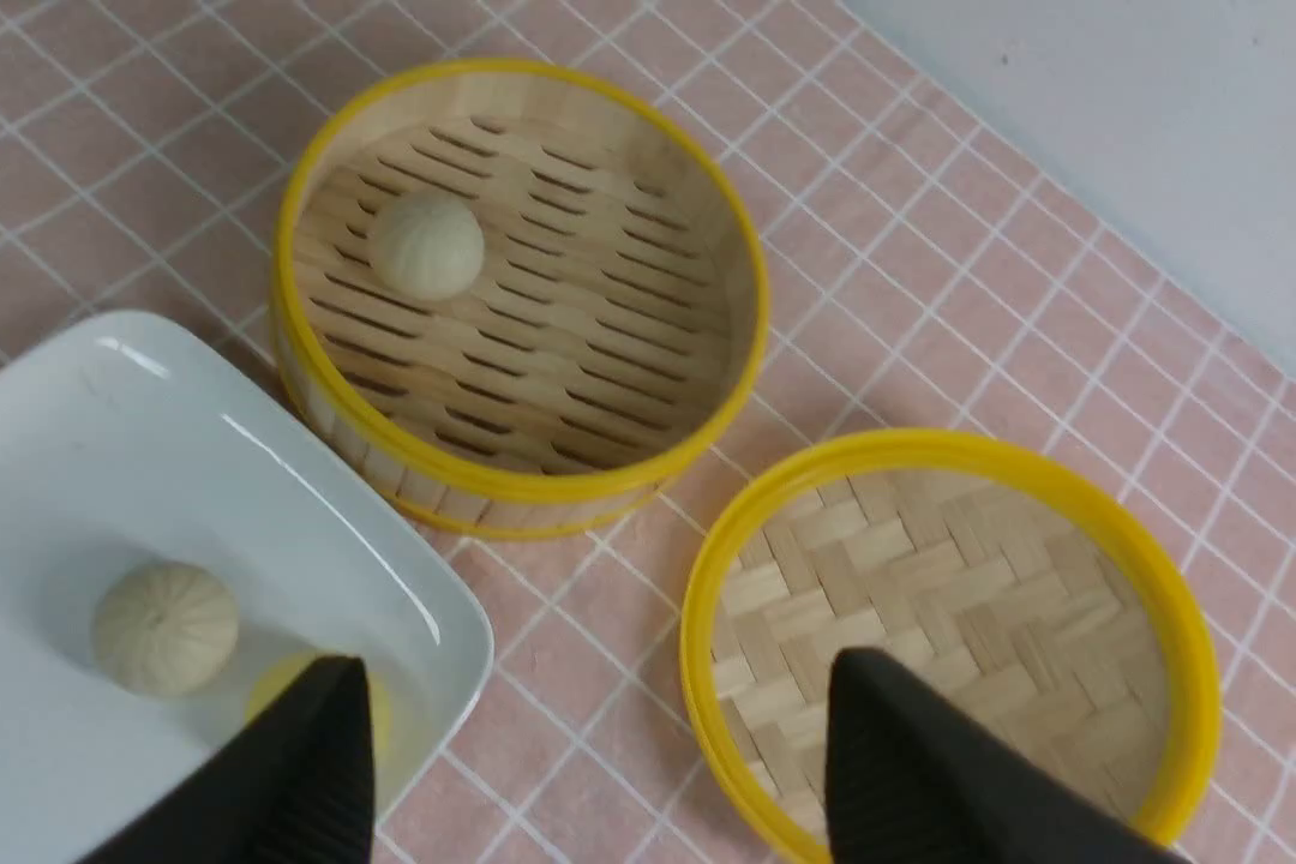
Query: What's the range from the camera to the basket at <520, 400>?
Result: Roughly 49.4 cm.
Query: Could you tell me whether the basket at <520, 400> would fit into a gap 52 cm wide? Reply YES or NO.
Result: YES
